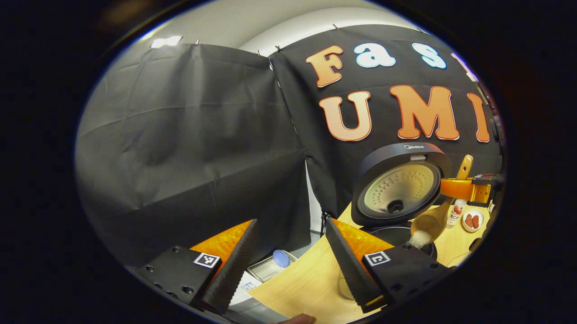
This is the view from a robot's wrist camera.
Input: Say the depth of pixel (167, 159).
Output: 38.9 cm
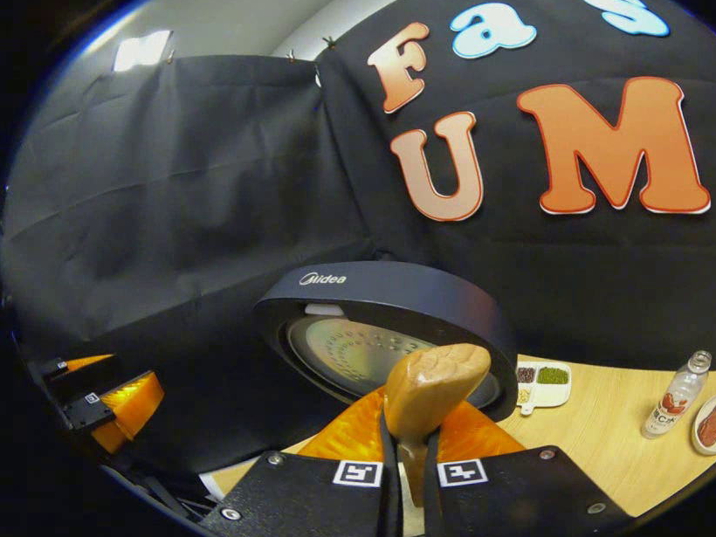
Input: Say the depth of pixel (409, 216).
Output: 81.2 cm
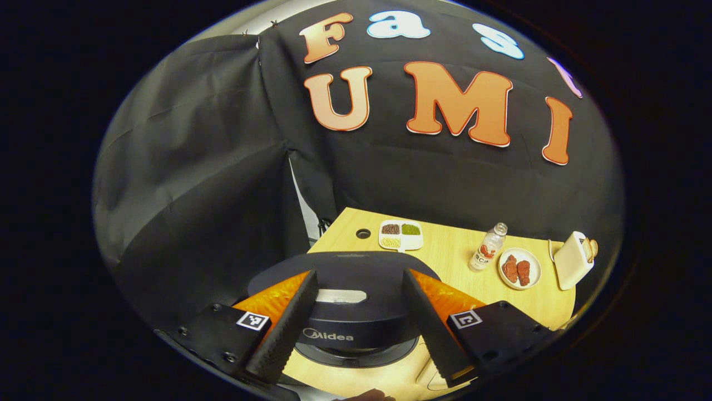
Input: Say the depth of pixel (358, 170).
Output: 78.4 cm
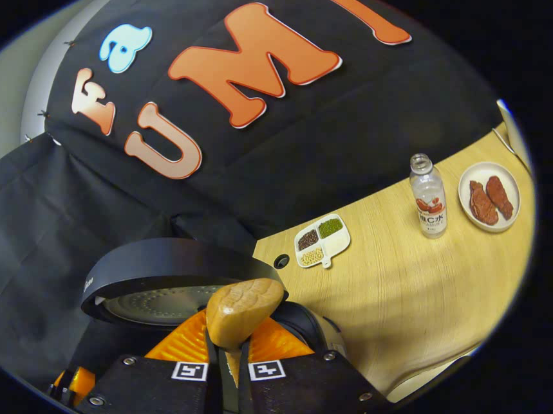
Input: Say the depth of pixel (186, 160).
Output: 62.0 cm
